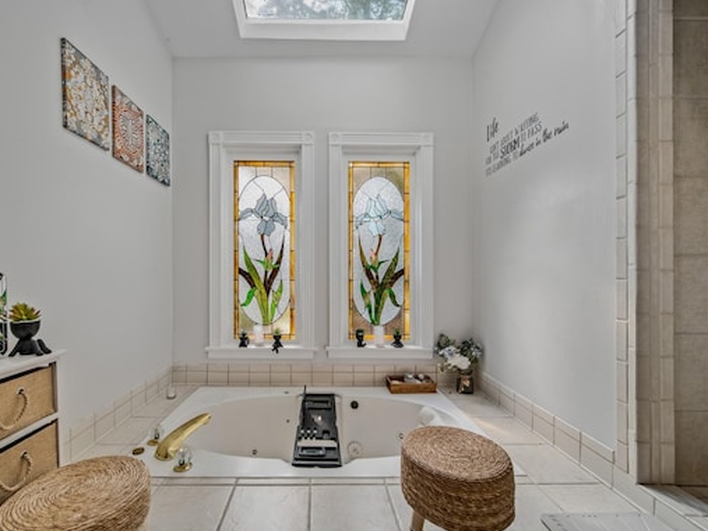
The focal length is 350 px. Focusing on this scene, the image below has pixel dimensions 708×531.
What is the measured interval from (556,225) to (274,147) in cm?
169

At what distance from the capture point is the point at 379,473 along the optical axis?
142 centimetres

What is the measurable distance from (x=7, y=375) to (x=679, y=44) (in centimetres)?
221

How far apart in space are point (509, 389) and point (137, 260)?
212cm

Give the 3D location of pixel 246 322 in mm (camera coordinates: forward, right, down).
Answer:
(2374, -748, 388)

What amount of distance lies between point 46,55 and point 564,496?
2.43 metres

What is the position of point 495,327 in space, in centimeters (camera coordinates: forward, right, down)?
(216, 82, 37)

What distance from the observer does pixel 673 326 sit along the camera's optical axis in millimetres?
1260

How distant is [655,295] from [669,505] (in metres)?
0.64

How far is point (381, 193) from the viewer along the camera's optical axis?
2.48 m

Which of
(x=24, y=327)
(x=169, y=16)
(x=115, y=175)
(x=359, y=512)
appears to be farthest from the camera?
(x=169, y=16)

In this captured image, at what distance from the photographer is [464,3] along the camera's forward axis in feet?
6.89

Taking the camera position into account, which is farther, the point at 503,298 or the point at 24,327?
the point at 503,298

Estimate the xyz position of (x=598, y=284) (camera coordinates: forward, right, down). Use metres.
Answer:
(1.40, 0.90, 0.07)

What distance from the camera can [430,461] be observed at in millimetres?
1056

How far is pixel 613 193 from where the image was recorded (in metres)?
1.33

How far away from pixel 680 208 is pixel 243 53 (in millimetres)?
2342

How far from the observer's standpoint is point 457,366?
2248 mm

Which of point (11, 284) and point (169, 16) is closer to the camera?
point (11, 284)

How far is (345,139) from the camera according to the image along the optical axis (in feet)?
7.59

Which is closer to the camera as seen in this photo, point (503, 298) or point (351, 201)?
point (503, 298)

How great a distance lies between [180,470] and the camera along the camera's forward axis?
1.34m

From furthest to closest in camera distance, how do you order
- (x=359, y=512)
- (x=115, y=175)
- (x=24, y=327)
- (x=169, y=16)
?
(x=169, y=16) > (x=115, y=175) > (x=359, y=512) > (x=24, y=327)
